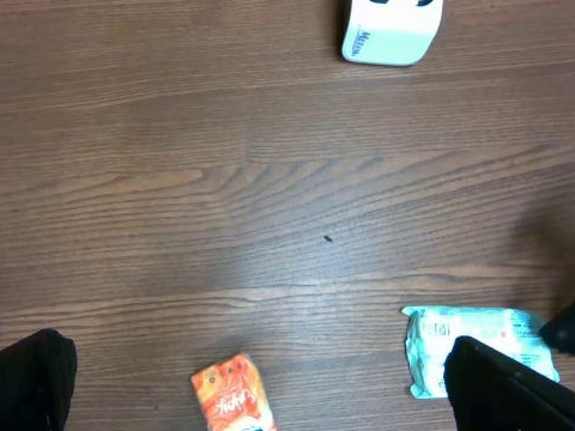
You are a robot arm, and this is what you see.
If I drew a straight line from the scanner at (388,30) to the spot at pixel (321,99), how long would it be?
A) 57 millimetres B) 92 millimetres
B)
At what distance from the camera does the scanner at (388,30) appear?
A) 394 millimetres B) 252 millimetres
A)
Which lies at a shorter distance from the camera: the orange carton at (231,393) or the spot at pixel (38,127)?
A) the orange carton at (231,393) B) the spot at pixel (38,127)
A)
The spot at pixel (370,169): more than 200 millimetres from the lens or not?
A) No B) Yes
B)
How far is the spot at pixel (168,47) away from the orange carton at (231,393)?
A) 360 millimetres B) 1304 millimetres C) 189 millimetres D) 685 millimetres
A)
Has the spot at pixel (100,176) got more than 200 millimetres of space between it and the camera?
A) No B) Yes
B)
